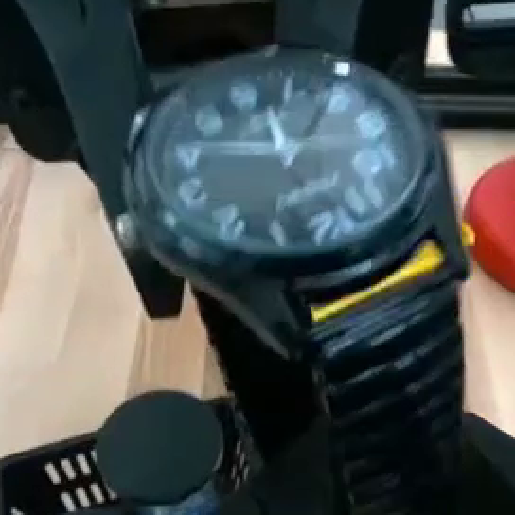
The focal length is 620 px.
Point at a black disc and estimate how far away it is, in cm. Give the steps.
Position in the image: (161, 432)
Edge pixels: (97, 448), (222, 448)
Size in pixels = 222 - 97 = 125 px
Physical size: about 4.5 cm
Depth = focal length * physical size / size in pixels = 620 * 4.5 / 125 = 22.3 cm
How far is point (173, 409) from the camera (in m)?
0.239
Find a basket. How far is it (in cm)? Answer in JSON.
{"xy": [48, 483], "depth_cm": 27.9}
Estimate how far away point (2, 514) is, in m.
0.255
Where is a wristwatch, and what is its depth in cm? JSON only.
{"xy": [288, 178], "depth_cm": 6.8}
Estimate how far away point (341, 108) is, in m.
0.073
